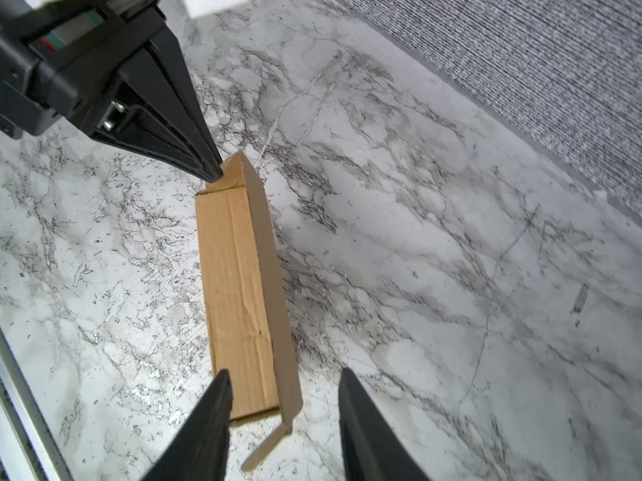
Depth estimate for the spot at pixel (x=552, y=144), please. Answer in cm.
About 43.9 centimeters
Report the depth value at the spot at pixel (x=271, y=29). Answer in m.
About 0.492 meters
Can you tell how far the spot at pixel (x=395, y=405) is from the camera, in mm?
About 318 millimeters
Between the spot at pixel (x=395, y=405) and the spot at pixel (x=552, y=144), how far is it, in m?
About 0.416 meters
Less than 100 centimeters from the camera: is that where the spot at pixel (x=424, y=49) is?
Yes
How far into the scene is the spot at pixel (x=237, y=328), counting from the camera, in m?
About 0.169 meters
